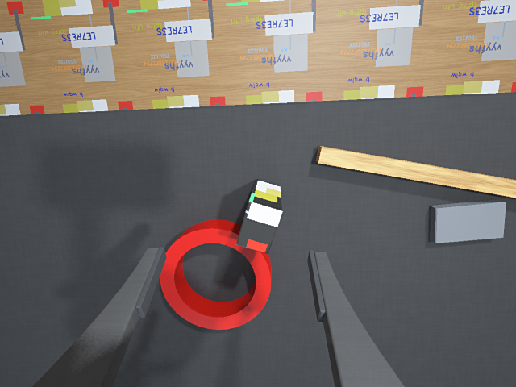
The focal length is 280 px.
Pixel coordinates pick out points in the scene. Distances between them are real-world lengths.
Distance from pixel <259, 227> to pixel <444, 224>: 0.176 m
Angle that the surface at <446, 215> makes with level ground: 0°
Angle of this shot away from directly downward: 14°
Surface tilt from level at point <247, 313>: 1°
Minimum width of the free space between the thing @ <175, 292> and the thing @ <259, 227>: 0.016 m
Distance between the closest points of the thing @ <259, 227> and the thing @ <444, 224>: 0.137 m
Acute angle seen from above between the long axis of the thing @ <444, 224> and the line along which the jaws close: 8°
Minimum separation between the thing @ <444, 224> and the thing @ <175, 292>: 0.150 m
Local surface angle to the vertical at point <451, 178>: 90°
